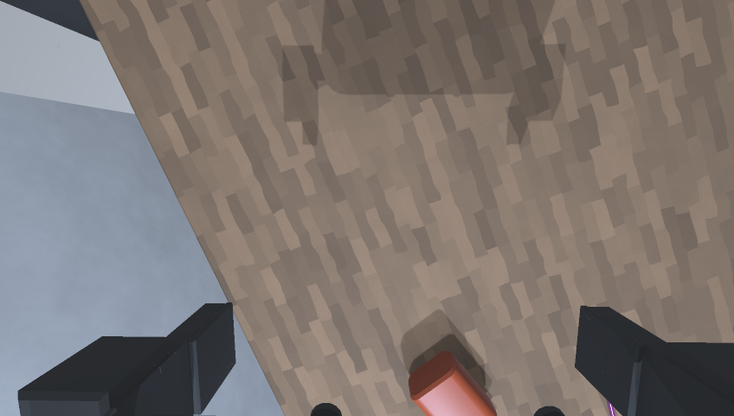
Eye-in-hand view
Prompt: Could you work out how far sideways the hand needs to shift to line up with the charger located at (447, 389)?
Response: right: 3.8cm

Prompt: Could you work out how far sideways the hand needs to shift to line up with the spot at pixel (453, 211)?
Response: right: 4.3cm

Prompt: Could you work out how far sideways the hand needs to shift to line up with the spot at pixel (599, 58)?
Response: right: 12.7cm

